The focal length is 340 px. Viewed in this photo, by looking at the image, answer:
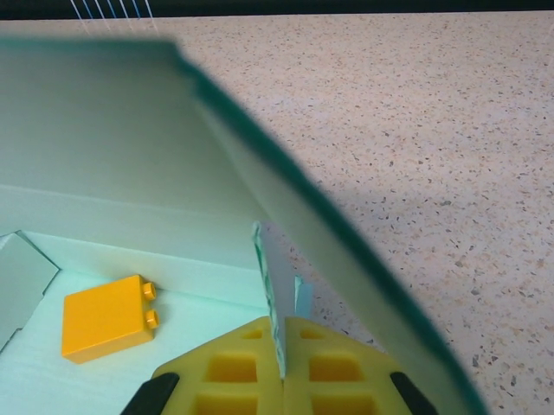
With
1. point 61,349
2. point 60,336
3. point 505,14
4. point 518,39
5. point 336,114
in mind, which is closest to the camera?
point 61,349

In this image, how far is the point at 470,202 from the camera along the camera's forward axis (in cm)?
21.5

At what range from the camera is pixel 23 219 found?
154 mm

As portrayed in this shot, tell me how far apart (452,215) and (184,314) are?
17.0cm

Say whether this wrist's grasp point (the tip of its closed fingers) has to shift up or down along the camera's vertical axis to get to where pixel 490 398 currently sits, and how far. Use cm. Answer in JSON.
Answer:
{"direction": "down", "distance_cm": 4.9}

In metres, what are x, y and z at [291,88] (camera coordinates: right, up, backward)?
(0.012, 0.113, -0.312)

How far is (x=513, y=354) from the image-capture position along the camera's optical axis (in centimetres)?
15.9

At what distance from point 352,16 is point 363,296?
348 mm

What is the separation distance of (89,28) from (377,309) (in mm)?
492

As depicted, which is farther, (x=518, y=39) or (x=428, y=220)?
(x=518, y=39)

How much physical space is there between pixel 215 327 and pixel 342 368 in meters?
0.117

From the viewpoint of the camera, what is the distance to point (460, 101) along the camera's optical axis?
280mm

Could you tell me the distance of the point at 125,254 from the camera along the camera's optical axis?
0.163 metres

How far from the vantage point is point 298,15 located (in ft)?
1.337

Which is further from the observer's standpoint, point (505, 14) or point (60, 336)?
point (505, 14)

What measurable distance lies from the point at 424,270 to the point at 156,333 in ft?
0.491

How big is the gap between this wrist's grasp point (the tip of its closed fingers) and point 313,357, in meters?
0.024

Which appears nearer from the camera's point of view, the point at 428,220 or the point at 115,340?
the point at 115,340

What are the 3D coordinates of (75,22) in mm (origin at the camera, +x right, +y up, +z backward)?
(-274, 254, -453)

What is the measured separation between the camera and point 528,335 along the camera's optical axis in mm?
163

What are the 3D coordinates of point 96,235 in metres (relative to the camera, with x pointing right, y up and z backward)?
(-0.082, -0.011, -0.153)

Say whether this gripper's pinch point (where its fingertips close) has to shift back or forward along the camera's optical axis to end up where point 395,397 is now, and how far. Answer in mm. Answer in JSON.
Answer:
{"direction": "back", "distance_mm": 37}

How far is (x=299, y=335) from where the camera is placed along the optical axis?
0.260 ft

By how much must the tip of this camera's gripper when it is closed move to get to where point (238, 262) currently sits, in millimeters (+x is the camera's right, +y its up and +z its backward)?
(-18, 13, -51)

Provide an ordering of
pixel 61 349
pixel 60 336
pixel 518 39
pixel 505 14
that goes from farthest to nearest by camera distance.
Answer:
pixel 505 14
pixel 518 39
pixel 60 336
pixel 61 349

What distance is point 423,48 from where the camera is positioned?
0.336 m
